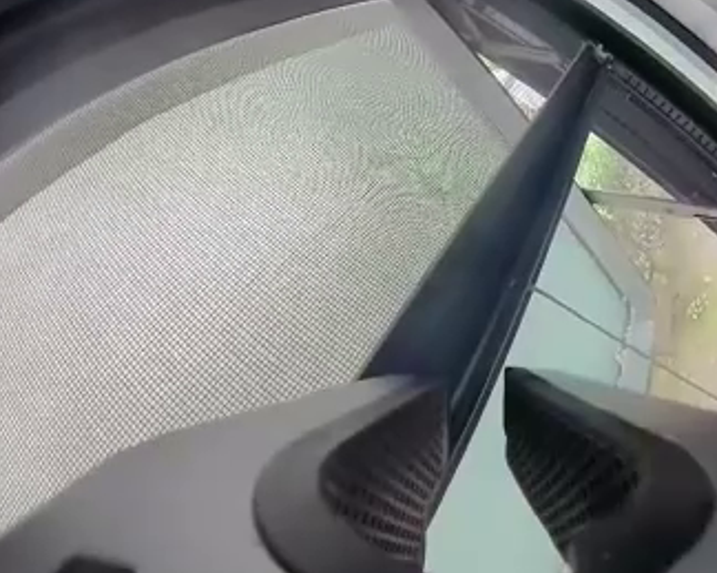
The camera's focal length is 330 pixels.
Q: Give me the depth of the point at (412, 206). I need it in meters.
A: 0.373
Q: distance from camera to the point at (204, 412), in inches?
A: 10.4
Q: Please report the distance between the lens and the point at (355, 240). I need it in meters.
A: 0.339
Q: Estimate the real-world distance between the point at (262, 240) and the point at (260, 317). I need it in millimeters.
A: 66
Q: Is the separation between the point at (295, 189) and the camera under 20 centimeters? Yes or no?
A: No
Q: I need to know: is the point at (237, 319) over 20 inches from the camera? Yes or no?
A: No
